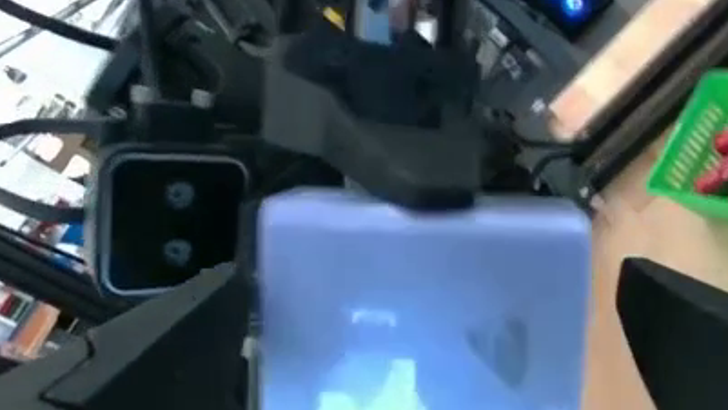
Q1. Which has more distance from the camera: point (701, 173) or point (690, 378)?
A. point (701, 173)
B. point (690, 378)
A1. A. point (701, 173)

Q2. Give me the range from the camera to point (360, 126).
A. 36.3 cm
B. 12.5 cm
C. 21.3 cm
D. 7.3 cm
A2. B. 12.5 cm

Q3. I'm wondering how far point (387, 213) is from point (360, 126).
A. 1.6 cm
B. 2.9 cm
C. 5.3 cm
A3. B. 2.9 cm

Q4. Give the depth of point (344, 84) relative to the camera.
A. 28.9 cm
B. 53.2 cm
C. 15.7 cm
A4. C. 15.7 cm

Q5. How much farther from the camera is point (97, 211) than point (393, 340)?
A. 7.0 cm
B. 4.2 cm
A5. A. 7.0 cm

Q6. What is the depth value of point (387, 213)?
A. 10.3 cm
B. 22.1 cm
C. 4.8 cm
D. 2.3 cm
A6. A. 10.3 cm

